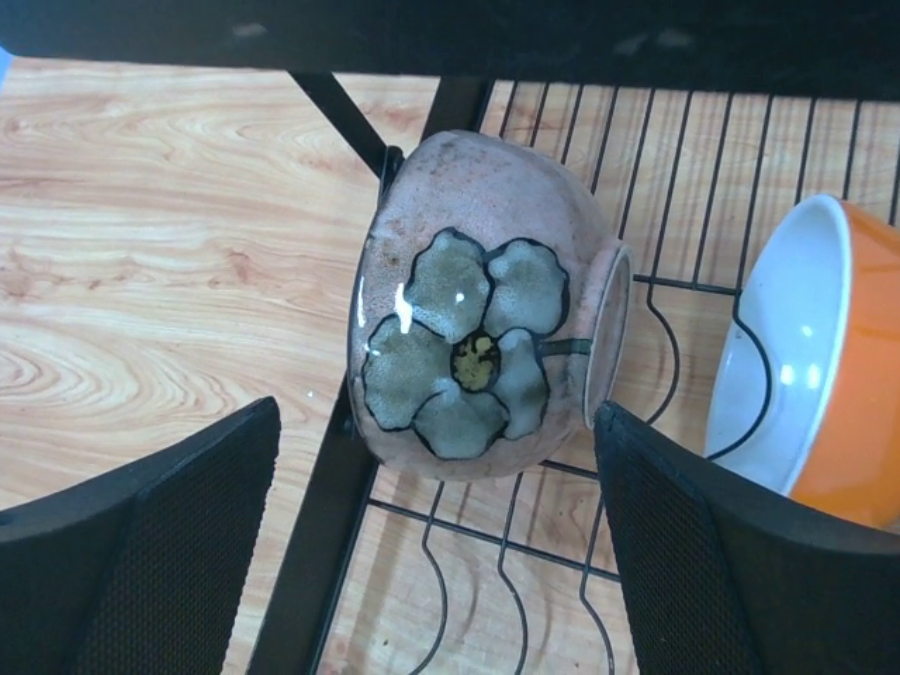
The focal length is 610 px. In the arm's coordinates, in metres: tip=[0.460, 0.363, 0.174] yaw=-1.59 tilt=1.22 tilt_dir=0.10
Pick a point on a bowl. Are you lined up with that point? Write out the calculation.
Bowl: pixel (869, 436)
Where the gripper would land, going straight down: (480, 438)
Gap right in the picture: about 0.103 m
Gap up in the picture: about -0.005 m
Picture right, in the arm's axes = (cos(yaw), sin(yaw)) = (cos(-1.59), sin(-1.59)) = (-0.019, -1.000)
Picture up, in the arm's axes = (-sin(yaw), cos(yaw)) = (1.000, -0.019)
Move = gap right * picture right + gap up * picture up = 0.103 * (-0.019, -1.000) + (-0.005) * (1.000, -0.019) = (-0.007, -0.103) m
Goal = tip + move = (0.460, 0.363) + (-0.007, -0.103) = (0.453, 0.260) m
Length of the move = sqrt((-0.007)^2 + (-0.103)^2) = 0.103 m
Lined up (within 0.02 m)? 0.103 >= 0.02, so no
